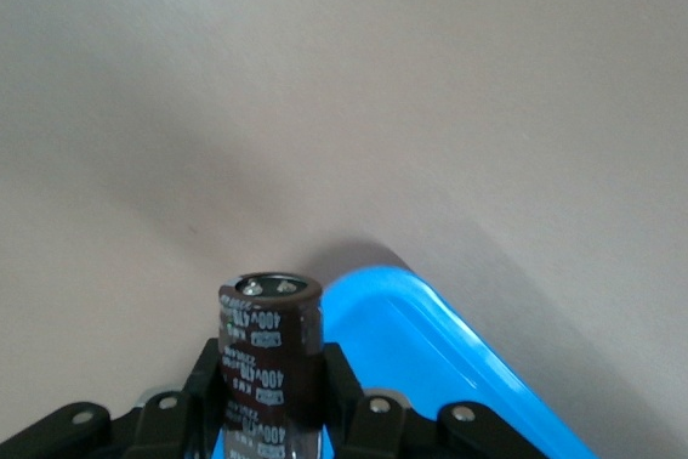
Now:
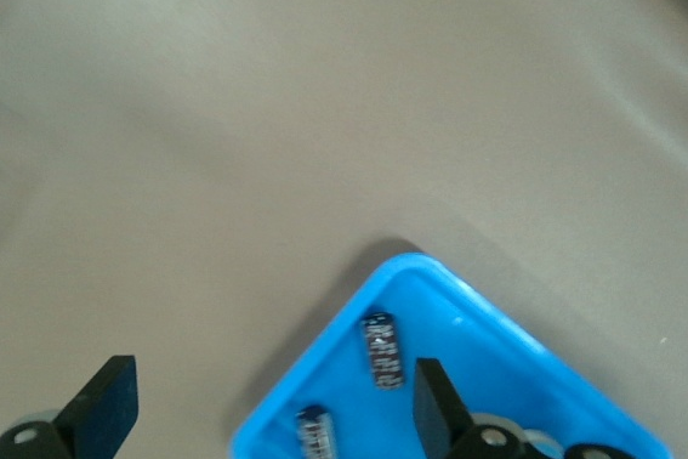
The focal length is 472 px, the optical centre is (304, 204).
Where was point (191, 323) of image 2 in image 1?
[49, 332]
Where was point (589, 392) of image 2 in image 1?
out of view
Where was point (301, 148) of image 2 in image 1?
[240, 85]
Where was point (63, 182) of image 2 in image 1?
out of view
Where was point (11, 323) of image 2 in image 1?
out of view
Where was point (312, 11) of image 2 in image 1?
out of view
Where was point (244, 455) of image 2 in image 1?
out of view
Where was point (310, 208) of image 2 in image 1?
[243, 179]
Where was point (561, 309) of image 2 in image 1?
[609, 380]
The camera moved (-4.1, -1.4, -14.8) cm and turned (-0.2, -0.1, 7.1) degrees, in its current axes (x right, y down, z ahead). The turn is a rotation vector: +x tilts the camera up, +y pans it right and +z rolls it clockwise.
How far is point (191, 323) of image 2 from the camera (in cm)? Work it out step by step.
Match in image 1: (49, 332)
Lens distortion: small
Without the rotation = (49, 332) rotated by (0.2, 0.1, -7.1) degrees = (68, 361)
Shift in x = 68 - 191 = -123 px
Pixels from centre = 68 - 304 = -236 px
Depth = (focal length × move right - pixels from centre × move ahead) / shift = (472 × (-4.1) - (-236) × (-14.8)) / (-123) = (-1935.2 - 3492.8) / (-123) = -5428 / (-123) = 44.1 cm
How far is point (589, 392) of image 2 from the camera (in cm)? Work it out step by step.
Match in image 1: out of view, so can't triangulate
Depth ≈ 39.5 cm
